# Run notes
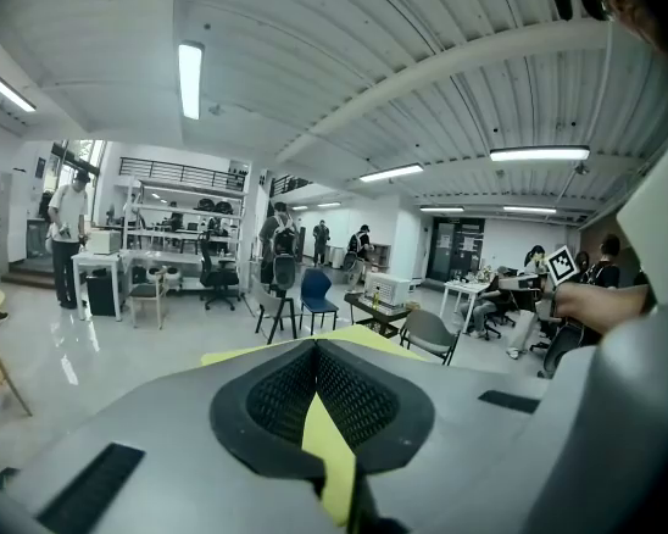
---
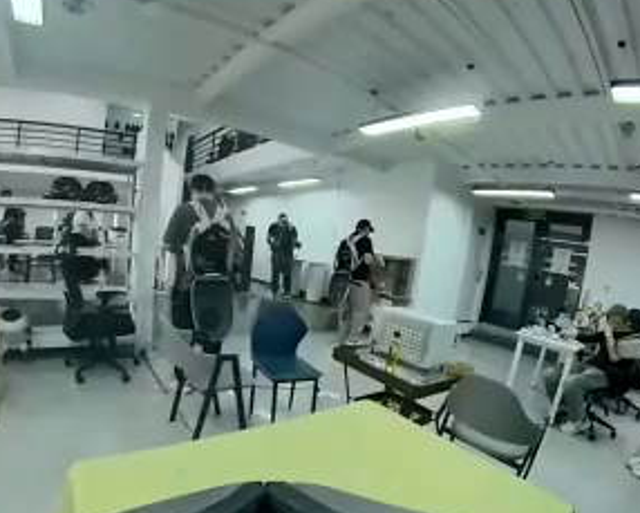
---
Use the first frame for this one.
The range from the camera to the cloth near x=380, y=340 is 1.06 metres.
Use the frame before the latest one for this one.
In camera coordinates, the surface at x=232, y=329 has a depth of 2.45 metres.
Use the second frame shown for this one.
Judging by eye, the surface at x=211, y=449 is 0.68 metres from the camera.
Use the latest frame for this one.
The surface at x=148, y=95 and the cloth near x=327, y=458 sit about 4.67 metres from each other.
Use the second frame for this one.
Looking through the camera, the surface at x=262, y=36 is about 2.99 metres away.
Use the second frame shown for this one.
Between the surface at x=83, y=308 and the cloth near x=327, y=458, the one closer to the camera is the cloth near x=327, y=458.
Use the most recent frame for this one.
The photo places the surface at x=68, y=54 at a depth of 3.05 metres.
